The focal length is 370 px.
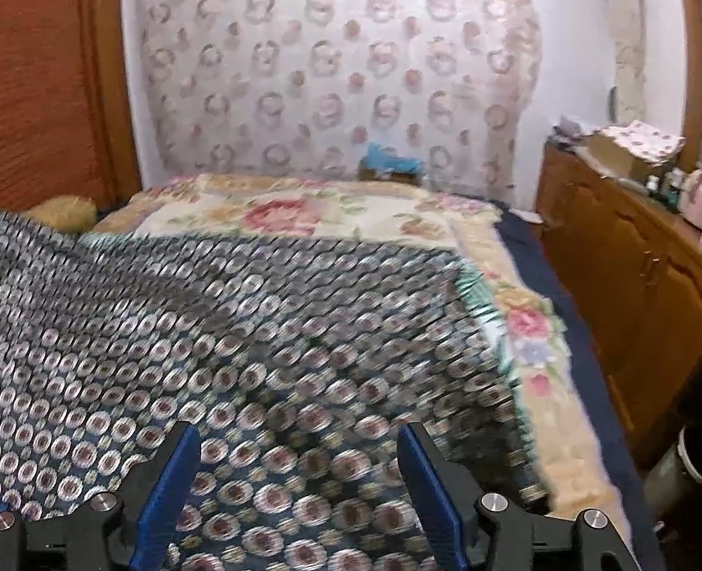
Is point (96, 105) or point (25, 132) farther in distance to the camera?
point (96, 105)

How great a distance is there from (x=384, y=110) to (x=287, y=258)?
5.925 ft

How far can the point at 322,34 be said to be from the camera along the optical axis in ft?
5.606

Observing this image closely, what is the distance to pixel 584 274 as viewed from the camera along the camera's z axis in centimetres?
146.7

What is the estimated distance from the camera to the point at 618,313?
1.189 m

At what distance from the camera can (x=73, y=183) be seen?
1012 mm

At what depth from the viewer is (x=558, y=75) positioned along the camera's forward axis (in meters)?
1.650

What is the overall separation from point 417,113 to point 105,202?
156.9 centimetres

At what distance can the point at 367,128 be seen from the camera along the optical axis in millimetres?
1970

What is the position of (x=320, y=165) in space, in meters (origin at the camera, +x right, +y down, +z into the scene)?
(-0.159, -0.685, 2.101)

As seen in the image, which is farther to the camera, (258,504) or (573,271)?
(573,271)

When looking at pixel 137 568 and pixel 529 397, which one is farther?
pixel 529 397

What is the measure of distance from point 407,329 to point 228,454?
16.5cm

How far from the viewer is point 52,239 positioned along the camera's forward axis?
364 mm

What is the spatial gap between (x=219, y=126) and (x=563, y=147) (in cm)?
189.2

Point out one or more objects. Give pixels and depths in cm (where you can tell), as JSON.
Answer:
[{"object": "floral bedspread", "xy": [302, 218], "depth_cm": 116.0}, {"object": "wooden sideboard", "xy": [651, 296]}]

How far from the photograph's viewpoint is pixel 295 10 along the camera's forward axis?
5.374 ft

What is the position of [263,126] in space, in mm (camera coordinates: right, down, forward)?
(-467, -915, 2006)
